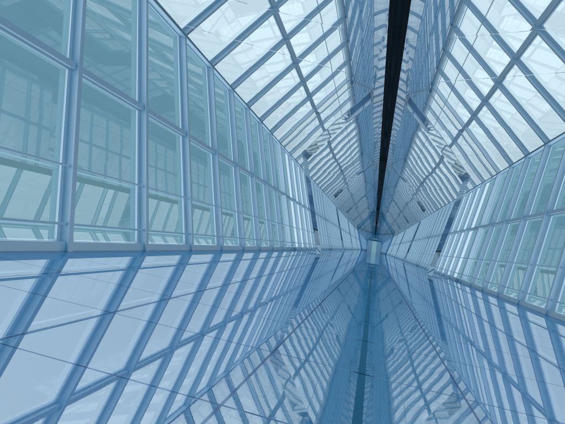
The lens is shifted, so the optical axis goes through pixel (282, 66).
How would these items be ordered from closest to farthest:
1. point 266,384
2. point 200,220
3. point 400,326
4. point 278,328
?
point 266,384, point 278,328, point 400,326, point 200,220

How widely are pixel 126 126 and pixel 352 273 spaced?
29382mm

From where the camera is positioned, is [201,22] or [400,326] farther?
[201,22]

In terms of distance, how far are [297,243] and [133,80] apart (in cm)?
2432

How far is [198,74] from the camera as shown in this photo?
37.5 meters

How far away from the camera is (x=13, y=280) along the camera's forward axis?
127 inches

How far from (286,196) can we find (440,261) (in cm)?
697

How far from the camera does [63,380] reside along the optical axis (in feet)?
5.49

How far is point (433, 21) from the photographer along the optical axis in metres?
6.32

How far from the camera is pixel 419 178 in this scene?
20406 millimetres

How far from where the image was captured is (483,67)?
8.01 metres

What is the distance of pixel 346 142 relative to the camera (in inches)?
614

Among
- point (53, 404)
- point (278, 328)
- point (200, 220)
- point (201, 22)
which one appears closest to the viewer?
point (53, 404)

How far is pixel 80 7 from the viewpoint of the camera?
21.6ft

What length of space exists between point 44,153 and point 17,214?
17.0 ft

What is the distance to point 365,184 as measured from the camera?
24.5 meters

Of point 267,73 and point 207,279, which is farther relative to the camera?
point 267,73

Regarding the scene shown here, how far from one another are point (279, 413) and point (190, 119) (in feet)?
108

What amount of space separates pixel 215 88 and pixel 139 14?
27574 mm

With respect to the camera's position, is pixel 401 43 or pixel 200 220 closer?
pixel 401 43

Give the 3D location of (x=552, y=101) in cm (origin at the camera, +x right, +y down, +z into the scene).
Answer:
(574, 74, 995)

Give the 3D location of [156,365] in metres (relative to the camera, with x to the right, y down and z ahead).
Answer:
(-0.54, 1.29, 2.02)

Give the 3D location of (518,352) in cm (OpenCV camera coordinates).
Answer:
(207, 251, 410)
